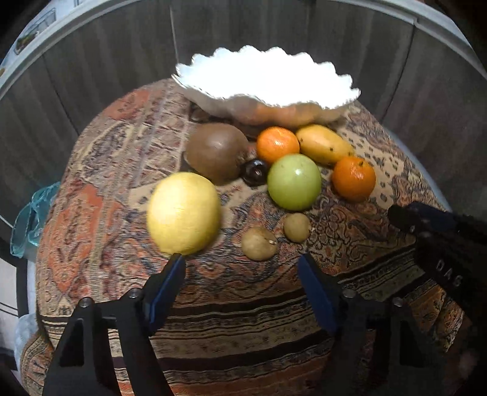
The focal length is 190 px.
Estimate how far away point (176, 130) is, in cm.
23.2
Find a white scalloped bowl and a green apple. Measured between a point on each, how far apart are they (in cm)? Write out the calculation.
White scalloped bowl: pixel (251, 86), depth ≈ 30.1 cm
Green apple: pixel (293, 178), depth ≈ 14.2 cm
Offset in the image plane ≈ 20.8 cm
Depth offset = 30.1 - 14.2 = 15.9 cm
Distance = sqrt(offset in the image plane^2 + depth offset^2) = sqrt(20.8^2 + 15.9^2) = 26.2 cm
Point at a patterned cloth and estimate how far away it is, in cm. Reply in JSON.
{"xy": [240, 330], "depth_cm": 11.2}
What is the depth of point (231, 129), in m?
0.16
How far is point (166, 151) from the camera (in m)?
0.21
